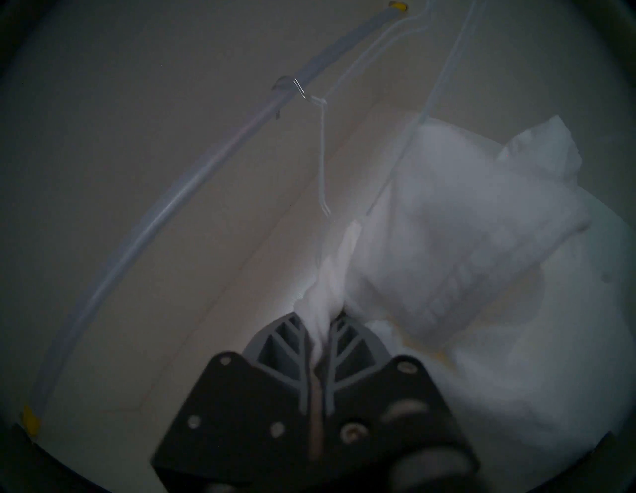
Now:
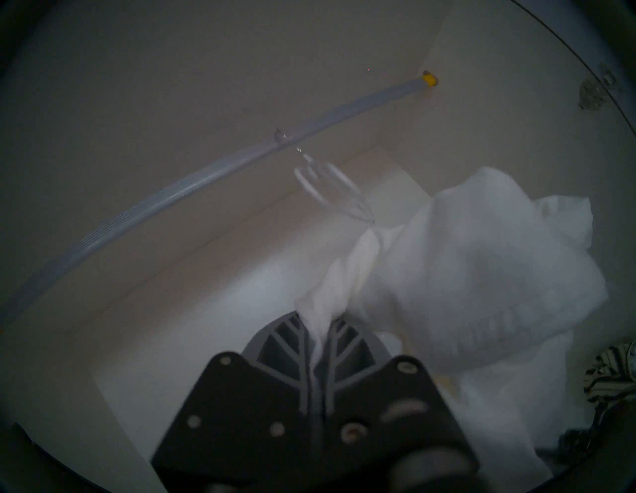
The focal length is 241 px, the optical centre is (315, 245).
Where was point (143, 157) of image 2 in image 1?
[137, 156]
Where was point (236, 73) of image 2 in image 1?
[207, 34]
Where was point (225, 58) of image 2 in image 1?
[190, 20]
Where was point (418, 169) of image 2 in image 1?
[430, 101]
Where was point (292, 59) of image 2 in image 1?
[258, 9]
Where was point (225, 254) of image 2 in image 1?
[269, 262]
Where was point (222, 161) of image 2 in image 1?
[225, 135]
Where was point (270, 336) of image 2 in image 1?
on the gripper
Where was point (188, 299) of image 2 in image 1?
[247, 323]
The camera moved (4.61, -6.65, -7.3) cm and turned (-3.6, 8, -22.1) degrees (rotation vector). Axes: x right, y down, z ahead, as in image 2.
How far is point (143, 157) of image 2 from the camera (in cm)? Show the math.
Match in image 1: (137, 156)
Lens distortion: too large to triangulate
Estimated depth ≈ 26.4 cm
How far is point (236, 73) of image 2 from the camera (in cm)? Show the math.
Match in image 1: (207, 34)
Lens distortion: too large to triangulate
Estimated depth ≈ 26.2 cm
